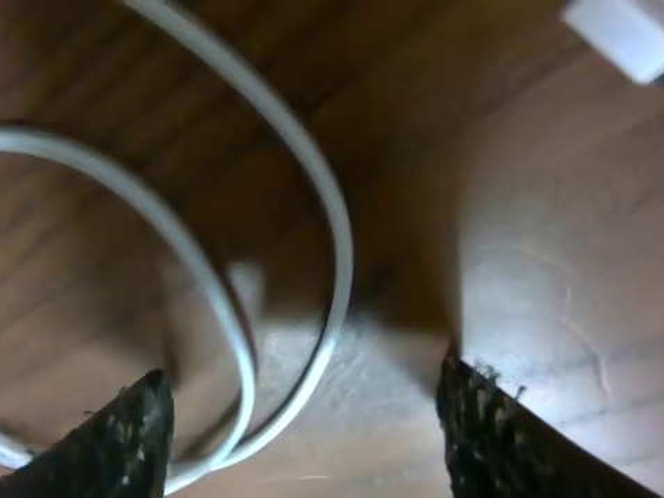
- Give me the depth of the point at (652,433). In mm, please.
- ~104 millimeters
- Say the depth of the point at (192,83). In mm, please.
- ~66 millimeters
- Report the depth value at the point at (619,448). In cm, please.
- ~10.6 centimeters
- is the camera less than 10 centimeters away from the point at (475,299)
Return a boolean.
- true
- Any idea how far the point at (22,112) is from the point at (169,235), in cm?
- ~3.0 centimeters
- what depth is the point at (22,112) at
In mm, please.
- ~67 millimeters
